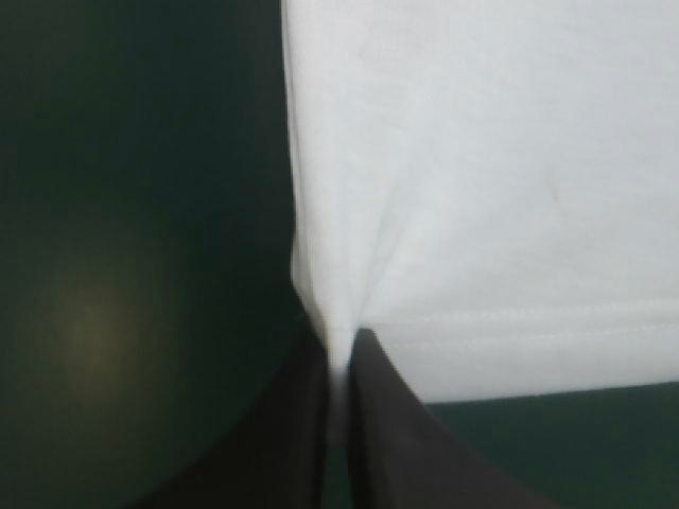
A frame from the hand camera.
Guess how far the point at (243,432) is from the lens. (in cm) Tell me briefly.

The depth of the point at (243,432) is 7.6 centimeters.

Tell me the distance from the camera to the point at (106,373). (in cm) Use a full sentence.

The distance between the camera and the point at (106,373) comes out to 21.0 centimeters.

what's the real distance the point at (108,130) to the point at (243,432)
(in cm) Answer in a sentence.

A straight line from the point at (108,130) to the point at (243,432) would be 17.5 centimeters long.

Quick one: depth of the point at (71,425) in cm? Answer in a sentence.

From where the picture was taken, the point at (71,425) is about 20.9 centimeters away.

The point at (552,199) is how far from the camera in cm? Answer in a sentence.

From the lens, the point at (552,199) is about 18.4 centimeters away.

Compute the depth of the point at (108,130) in camera coordinates. (in cm) Answer in a sentence.

Seen from the camera, the point at (108,130) lies at a depth of 21.6 centimeters.

